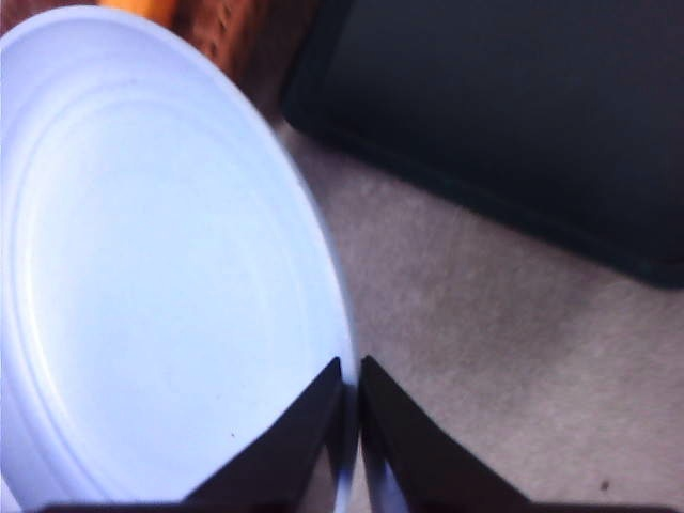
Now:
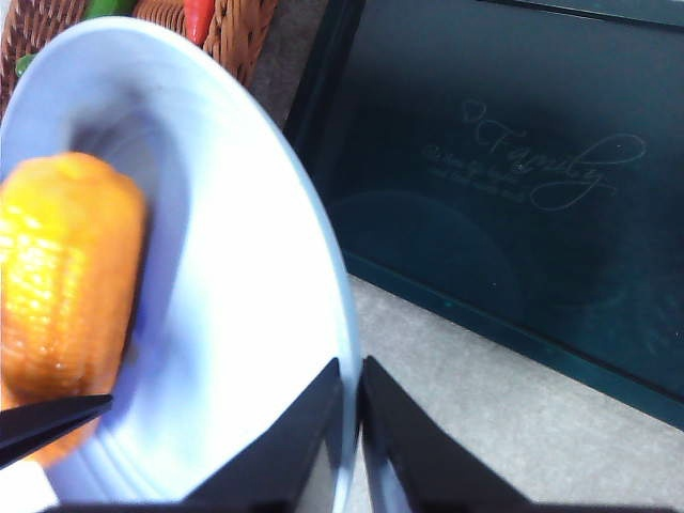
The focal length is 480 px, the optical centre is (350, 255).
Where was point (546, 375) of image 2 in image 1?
[521, 241]
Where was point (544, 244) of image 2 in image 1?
[527, 133]
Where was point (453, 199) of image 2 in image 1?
[453, 97]
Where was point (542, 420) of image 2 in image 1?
[515, 278]
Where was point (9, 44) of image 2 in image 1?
out of view
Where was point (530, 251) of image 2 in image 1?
[515, 139]
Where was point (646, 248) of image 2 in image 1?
[608, 136]
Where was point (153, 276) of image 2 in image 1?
hidden
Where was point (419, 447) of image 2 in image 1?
on the gripper
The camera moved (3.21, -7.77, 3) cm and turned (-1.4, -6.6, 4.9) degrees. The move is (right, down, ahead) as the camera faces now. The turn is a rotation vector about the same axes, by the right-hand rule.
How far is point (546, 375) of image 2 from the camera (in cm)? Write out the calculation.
Same point in image 1: (521, 241)
Lens distortion: small
With the camera's turn undone = (521, 241) rotated by (1.4, 6.6, -4.9) degrees = (584, 211)
Disparity in y = 211 − 375 = -164 px
Pixels from centre = 211 − 255 = -44 px
Depth = (focal length × move down − pixels from centre × move ahead) ÷ disparity = (480 × (-7.77) − (-44) × 3) ÷ (-164) = (-3729.6 − (-132)) ÷ (-164) = -3597.6 ÷ (-164) = 21.9 cm
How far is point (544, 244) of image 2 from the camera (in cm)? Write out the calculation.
Same point in image 1: (527, 133)
Lens distortion: small
With the camera's turn undone = (527, 133) rotated by (1.4, 6.6, -4.9) degrees = (582, 96)
Disparity in y = 96 − 244 = -148 px
Pixels from centre = 96 − 255 = -159 px
Depth = (focal length × move down − pixels from centre × move ahead) ÷ disparity = (480 × (-7.77) − (-159) × 3) ÷ (-148) = (-3729.6 − (-477)) ÷ (-148) = -3252.6 ÷ (-148) = 22.0 cm
